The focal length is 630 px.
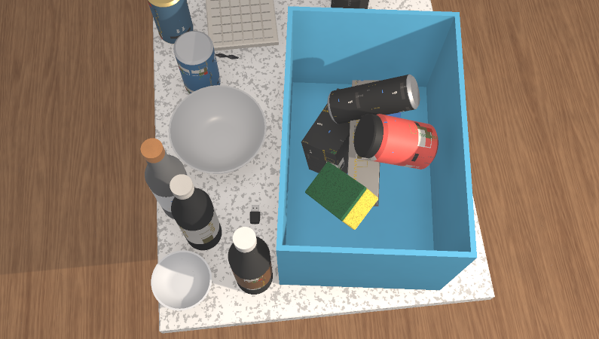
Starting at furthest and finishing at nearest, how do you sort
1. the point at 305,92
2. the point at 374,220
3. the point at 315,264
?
the point at 305,92 > the point at 374,220 > the point at 315,264

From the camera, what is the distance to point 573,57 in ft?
6.838

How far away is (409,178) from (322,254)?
1.054 ft

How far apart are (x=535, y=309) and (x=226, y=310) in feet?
3.664

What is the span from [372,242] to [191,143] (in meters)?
0.357

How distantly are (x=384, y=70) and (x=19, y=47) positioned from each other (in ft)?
4.828

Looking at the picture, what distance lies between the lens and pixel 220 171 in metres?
1.053

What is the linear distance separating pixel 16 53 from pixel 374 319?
143.4 centimetres

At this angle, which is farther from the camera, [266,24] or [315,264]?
[266,24]

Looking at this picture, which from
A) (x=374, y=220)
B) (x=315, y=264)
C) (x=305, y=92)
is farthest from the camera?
(x=305, y=92)

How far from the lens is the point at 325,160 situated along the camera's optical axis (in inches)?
39.62

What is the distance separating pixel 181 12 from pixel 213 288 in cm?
48.4

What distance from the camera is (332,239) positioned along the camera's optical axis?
1040 mm

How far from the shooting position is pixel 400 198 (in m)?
1.068

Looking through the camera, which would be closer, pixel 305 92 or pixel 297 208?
pixel 297 208

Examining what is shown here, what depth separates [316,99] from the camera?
1137mm

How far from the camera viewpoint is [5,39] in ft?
6.847

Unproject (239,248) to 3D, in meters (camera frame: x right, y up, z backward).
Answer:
(-0.077, -0.102, -0.803)

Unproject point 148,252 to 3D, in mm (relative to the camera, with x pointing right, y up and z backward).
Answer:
(-441, -242, -1823)

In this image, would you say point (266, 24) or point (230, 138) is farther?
point (266, 24)

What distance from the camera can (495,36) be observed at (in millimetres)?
2112

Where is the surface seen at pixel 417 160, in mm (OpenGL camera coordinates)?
(174, 14, -926)

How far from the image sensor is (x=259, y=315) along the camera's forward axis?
996mm
